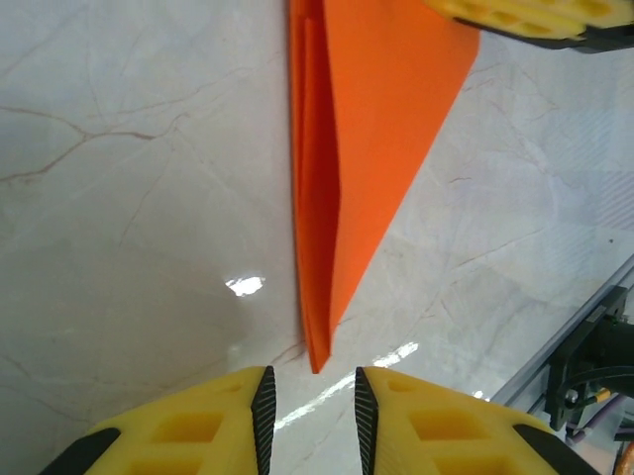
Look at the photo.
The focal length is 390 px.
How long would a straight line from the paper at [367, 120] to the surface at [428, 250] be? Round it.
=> 6 centimetres.
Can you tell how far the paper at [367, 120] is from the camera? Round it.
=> 11 centimetres.
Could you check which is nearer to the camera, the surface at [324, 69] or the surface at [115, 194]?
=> The surface at [115, 194].
